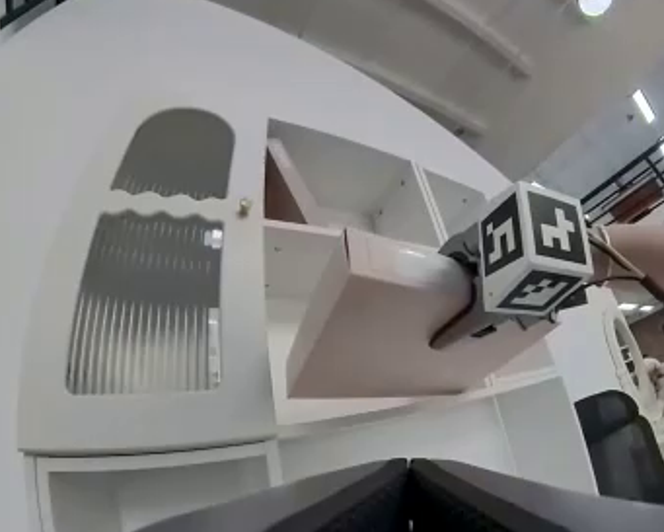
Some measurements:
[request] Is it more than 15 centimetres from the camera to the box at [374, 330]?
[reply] Yes
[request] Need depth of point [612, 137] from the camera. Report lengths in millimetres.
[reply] About 3808 millimetres
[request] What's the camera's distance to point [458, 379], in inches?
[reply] About 15.0 inches
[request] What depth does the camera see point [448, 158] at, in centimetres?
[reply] About 142.0 centimetres
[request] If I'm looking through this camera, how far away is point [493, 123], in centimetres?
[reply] About 463.4 centimetres
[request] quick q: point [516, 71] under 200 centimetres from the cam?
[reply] No
